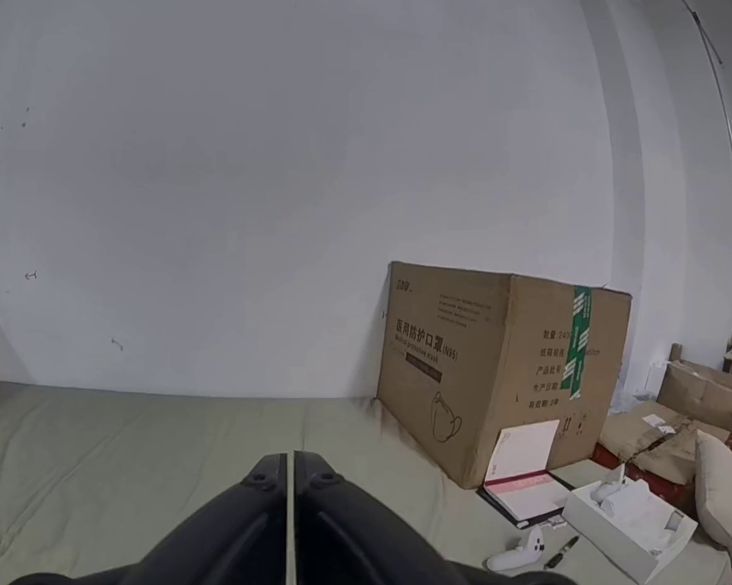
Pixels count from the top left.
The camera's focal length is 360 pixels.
Let me know the depth of the spot at pixel (419, 303).
A: 253 millimetres
B: 2176 millimetres
C: 1062 millimetres
D: 519 millimetres
C
Let me know the depth of the spot at pixel (555, 79).
A: 2783 millimetres
B: 750 millimetres
C: 5362 millimetres
D: 1445 millimetres
D
Let me know the depth of the spot at pixel (133, 489).
A: 326 millimetres
B: 518 millimetres
B
Let me know the depth of the spot at pixel (343, 398).
A: 1809 millimetres
B: 1224 millimetres
B
